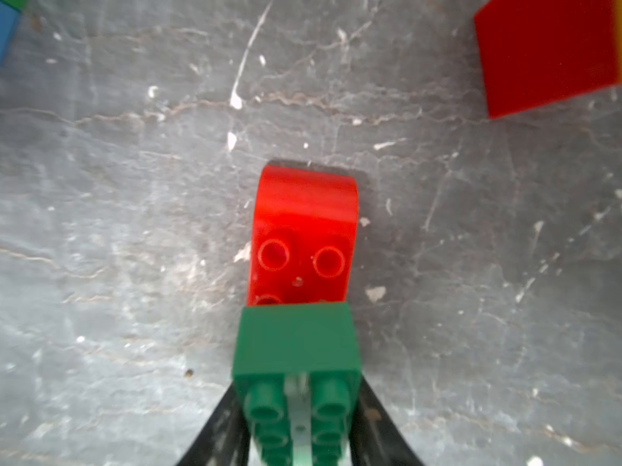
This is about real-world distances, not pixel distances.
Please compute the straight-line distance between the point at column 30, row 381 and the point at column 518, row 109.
20.6 centimetres
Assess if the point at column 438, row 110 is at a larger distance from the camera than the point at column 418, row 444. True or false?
false
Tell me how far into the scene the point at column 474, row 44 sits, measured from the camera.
8.8 centimetres
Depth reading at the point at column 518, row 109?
8.0 centimetres
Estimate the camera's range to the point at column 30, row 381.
10.7 centimetres
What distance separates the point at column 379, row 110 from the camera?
9.0 centimetres
